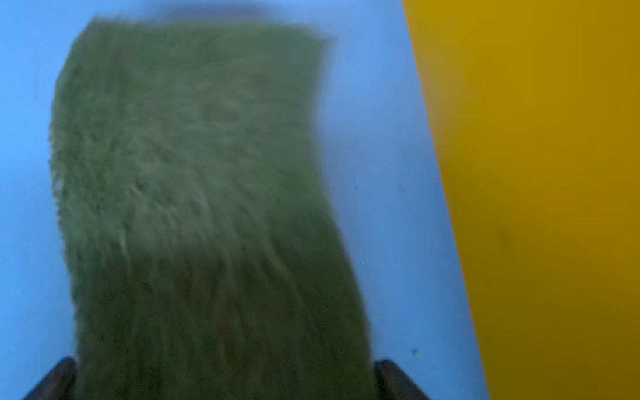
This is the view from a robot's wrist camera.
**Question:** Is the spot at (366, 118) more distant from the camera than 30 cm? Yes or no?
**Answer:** no

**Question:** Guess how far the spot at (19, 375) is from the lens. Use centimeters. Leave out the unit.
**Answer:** 9.0

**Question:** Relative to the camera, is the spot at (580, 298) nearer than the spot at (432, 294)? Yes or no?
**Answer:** yes

